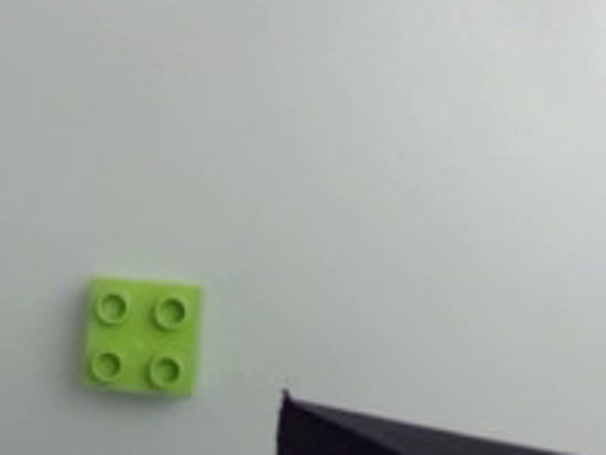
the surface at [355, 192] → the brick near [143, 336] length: 7.7 cm
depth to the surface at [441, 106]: 21.9 cm
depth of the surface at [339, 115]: 21.6 cm
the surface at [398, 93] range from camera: 21.8 cm
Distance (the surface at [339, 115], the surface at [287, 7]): 3.9 cm
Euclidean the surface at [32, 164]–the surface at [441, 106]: 13.1 cm
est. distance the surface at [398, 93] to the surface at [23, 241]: 12.7 cm
